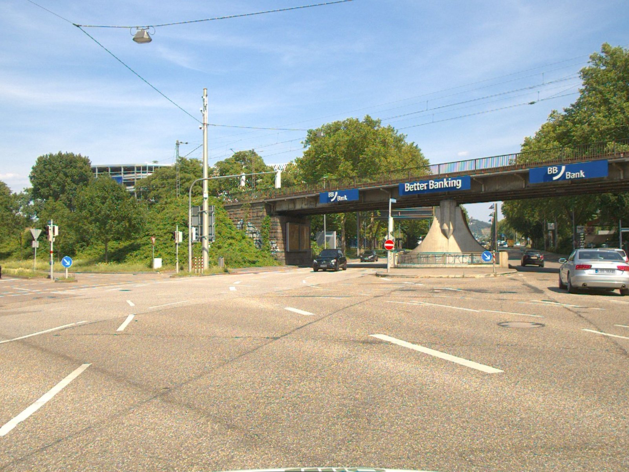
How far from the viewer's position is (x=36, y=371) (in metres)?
7.22

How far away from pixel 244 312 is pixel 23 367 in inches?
218

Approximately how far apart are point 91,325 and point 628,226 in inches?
2450

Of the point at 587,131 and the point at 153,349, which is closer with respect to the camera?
the point at 153,349

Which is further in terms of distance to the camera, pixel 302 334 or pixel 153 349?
pixel 302 334

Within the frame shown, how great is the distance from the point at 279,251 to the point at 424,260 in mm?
21756

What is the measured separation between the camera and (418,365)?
7186 millimetres

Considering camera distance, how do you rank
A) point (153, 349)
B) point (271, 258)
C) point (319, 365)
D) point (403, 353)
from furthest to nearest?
point (271, 258) → point (153, 349) → point (403, 353) → point (319, 365)

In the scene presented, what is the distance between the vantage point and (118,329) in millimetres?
10609

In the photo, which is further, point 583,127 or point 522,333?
point 583,127

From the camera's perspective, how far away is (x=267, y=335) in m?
9.54

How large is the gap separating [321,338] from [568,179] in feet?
115

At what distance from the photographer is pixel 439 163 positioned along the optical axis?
46622 millimetres

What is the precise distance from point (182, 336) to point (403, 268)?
3153 centimetres

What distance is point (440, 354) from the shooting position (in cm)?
789

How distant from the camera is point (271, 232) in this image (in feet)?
208

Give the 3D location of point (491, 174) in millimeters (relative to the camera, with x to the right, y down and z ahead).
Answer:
(12088, -3977, 43608)

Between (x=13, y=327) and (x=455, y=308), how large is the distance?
862 centimetres

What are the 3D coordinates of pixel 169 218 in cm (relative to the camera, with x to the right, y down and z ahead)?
(-1572, -182, 6842)

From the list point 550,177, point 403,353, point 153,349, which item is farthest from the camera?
point 550,177

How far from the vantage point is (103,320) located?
1207cm

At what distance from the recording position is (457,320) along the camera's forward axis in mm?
11098

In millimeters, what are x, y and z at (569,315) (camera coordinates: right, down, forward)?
(4739, 1406, 11902)
